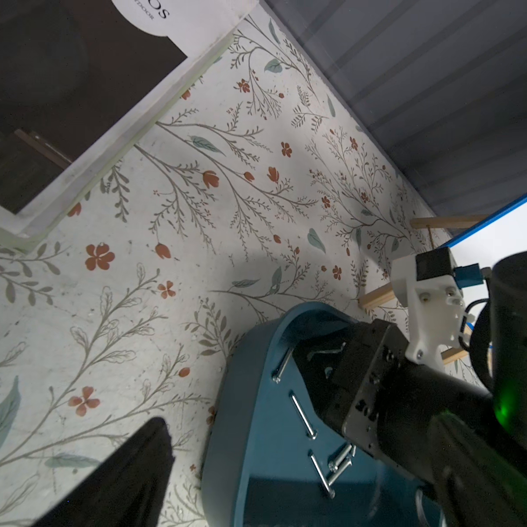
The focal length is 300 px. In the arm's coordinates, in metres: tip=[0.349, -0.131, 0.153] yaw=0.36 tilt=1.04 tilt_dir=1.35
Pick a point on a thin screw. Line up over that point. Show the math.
Thin screw: pixel (311, 432)
Spot straight below the gripper: (154, 403)
Gap right in the picture ≈ 0.134 m
Gap up in the picture ≈ -0.030 m
Picture right, in the arm's axes = (cos(yaw), sin(yaw)) = (cos(0.36), sin(0.36)) = (0.936, 0.352)
Picture up, in the arm's axes = (-sin(yaw), cos(yaw)) = (-0.352, 0.936)
Move = gap right × picture right + gap up × picture up = 0.134 × (0.936, 0.352) + (-0.030) × (-0.352, 0.936) = (0.136, 0.019) m
Target = tip + move = (0.349, -0.131) + (0.136, 0.019) = (0.485, -0.112) m
Distance to move = √(0.136² + 0.019²) = 0.137 m
Lined up before the move (within 0.02 m)? 0.137 ≥ 0.02, so no
